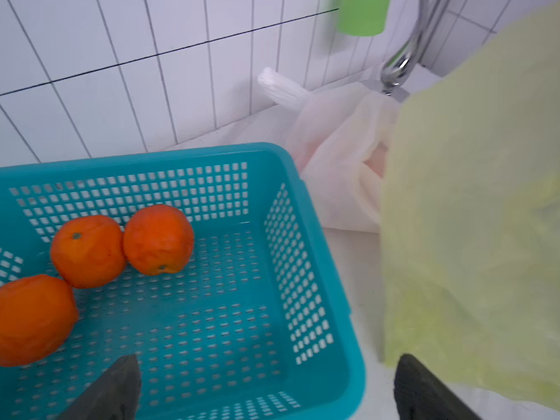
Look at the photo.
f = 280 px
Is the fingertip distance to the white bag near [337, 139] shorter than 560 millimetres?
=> yep
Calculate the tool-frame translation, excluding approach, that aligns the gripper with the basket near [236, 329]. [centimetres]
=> 2.6 centimetres to the left / 16.1 centimetres down
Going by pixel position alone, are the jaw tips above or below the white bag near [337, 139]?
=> below
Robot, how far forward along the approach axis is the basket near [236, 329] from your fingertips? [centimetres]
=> 15.5 centimetres
